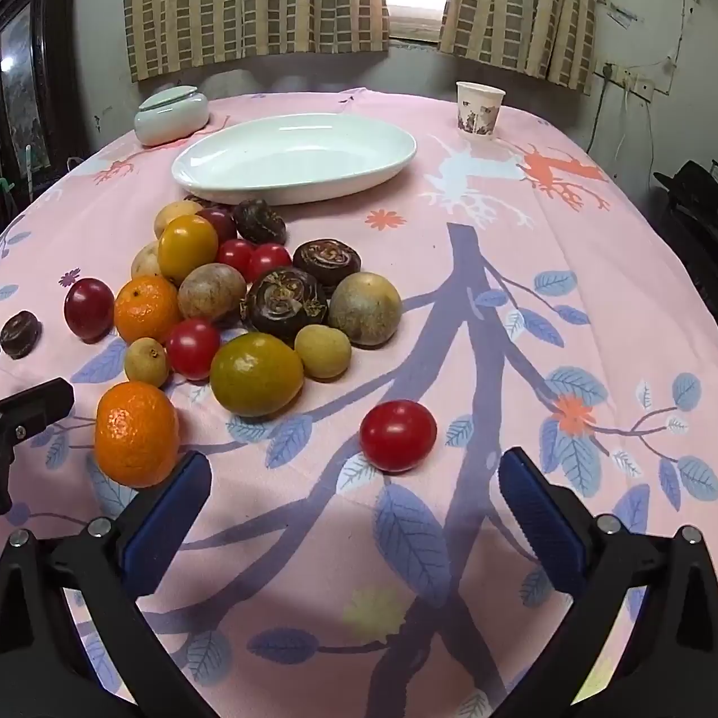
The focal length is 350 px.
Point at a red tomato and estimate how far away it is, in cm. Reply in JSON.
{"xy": [399, 429], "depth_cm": 13.3}
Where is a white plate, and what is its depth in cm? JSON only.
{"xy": [311, 156], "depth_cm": 34.4}
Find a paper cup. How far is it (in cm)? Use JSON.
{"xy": [478, 101], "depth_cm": 36.5}
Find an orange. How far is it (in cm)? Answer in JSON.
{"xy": [136, 424], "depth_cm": 11.6}
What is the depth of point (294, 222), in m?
0.26
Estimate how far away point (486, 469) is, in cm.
14.5
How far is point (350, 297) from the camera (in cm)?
17.9
